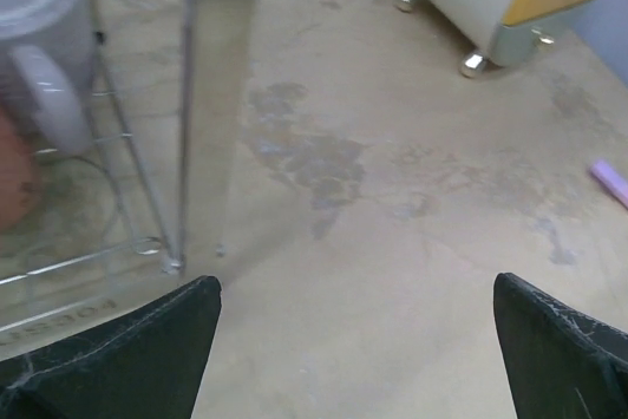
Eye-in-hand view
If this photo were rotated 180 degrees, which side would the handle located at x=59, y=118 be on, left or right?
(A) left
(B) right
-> B
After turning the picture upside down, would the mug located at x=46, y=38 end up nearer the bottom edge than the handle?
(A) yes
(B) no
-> A
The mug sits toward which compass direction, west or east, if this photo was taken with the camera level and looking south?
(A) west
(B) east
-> B
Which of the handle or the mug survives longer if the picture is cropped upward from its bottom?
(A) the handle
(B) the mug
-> B
